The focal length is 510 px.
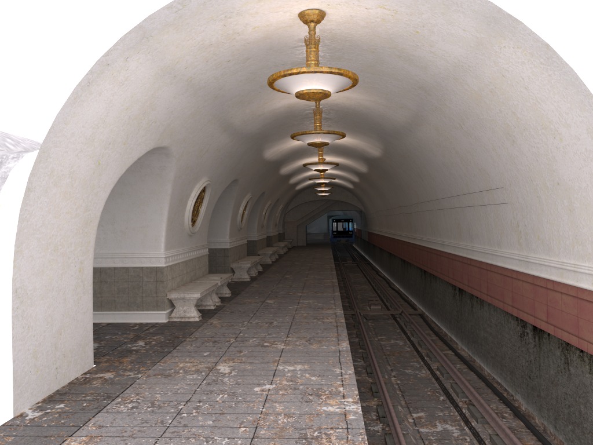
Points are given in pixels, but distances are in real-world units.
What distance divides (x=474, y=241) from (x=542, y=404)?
3.36 m

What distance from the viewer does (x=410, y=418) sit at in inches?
293

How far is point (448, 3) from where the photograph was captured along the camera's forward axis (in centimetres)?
478

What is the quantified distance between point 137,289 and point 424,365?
18.4ft

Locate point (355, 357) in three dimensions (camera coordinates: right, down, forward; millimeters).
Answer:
(1177, 2709, 10287)

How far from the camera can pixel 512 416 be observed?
280 inches

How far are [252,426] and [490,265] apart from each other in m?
5.73

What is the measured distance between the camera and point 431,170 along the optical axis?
10978mm

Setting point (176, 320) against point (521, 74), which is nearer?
point (521, 74)

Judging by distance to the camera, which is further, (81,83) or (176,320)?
(176,320)

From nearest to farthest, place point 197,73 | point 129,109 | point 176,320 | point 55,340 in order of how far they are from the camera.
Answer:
point 55,340 < point 129,109 < point 197,73 < point 176,320

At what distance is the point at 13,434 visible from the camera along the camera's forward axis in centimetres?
427

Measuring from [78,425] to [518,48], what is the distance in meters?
5.19

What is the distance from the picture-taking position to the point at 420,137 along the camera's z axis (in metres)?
9.81

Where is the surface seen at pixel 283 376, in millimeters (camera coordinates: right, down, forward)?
(-146, 1721, 5750)

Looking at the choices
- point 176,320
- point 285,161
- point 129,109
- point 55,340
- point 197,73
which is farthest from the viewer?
point 285,161

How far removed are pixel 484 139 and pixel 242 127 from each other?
15.2 ft

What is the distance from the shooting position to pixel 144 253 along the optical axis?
899cm

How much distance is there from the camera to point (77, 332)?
5.87m

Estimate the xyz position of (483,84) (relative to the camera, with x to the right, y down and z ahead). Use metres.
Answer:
(2.16, -1.59, 5.93)

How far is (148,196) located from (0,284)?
9.66ft

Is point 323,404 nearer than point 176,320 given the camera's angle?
Yes

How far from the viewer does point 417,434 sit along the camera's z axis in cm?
686
